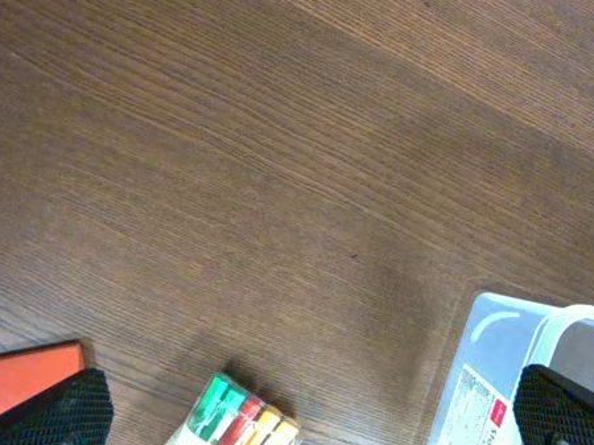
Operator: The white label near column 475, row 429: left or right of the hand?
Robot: right
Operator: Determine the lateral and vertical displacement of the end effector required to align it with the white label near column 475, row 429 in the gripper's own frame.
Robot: 8.8 cm to the right, 12.6 cm down
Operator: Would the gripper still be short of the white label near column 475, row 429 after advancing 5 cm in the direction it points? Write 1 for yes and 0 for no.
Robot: 1
